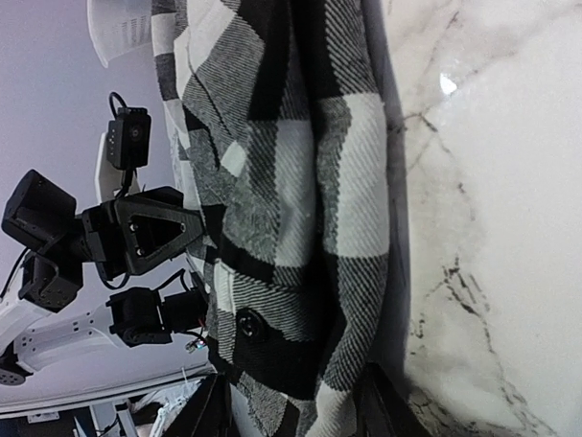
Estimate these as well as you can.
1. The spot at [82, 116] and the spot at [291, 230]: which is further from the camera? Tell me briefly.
the spot at [82, 116]
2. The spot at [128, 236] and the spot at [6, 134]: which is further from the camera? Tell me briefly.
the spot at [6, 134]
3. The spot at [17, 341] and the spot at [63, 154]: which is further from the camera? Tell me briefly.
the spot at [63, 154]
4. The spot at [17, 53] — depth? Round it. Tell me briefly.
Around 49 centimetres.
